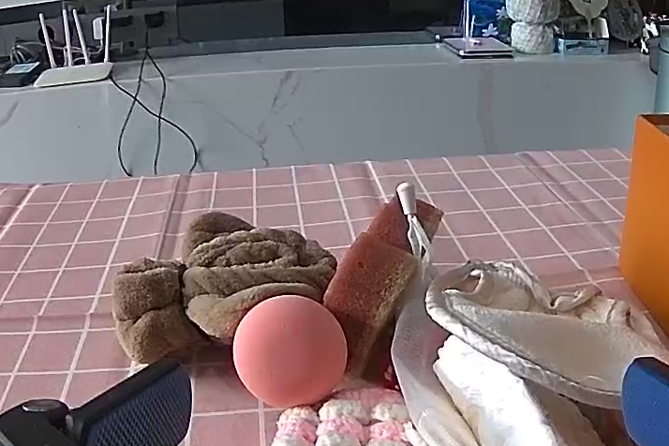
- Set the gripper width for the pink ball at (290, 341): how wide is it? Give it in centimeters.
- 5.2 cm
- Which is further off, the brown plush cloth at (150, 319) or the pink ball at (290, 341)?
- the brown plush cloth
